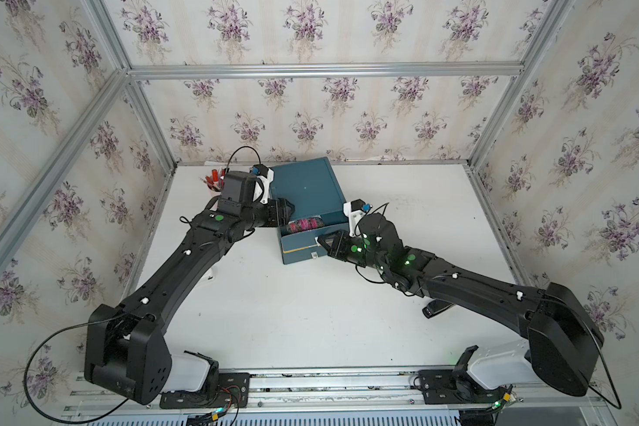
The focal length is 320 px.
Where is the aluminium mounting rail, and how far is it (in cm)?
(449, 389), 74.2 cm
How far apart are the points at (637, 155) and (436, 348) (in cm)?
62.4
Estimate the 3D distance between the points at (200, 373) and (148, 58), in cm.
85.2
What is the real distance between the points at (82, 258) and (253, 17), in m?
0.773
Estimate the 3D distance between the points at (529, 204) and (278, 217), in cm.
79.8
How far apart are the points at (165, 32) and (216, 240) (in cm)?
67.7
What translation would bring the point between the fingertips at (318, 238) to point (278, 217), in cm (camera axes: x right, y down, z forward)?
-9.0, -5.9, -7.6
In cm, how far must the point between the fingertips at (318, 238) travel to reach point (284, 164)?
24.1
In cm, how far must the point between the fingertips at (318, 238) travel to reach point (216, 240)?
30.8
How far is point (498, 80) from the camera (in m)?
1.016
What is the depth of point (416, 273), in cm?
58.1
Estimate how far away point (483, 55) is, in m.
0.964
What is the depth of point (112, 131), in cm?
91.8
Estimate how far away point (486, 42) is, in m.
0.931
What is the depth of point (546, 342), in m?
0.412
